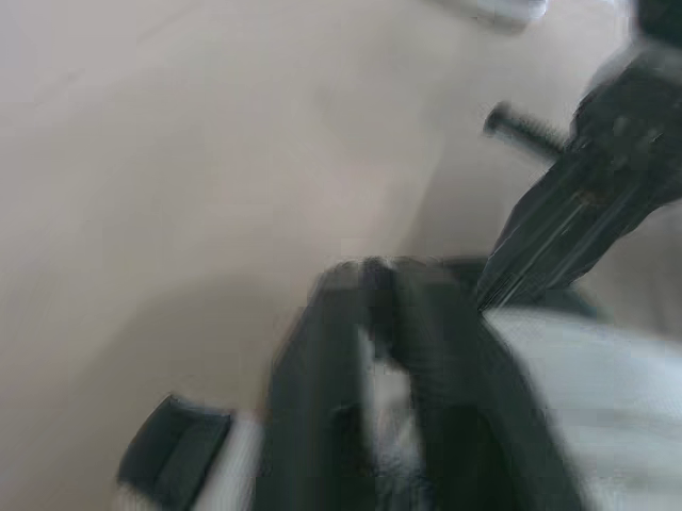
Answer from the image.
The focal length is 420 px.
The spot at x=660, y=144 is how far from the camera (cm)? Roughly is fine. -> Approximately 13 cm.
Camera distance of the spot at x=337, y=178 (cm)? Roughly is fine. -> Roughly 18 cm from the viewpoint.
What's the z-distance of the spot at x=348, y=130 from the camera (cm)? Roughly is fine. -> That's 20 cm.
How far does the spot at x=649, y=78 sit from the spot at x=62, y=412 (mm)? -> They're about 188 mm apart.
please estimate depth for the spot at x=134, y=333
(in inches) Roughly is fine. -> It's 4 in away.
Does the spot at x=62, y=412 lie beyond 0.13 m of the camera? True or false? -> false
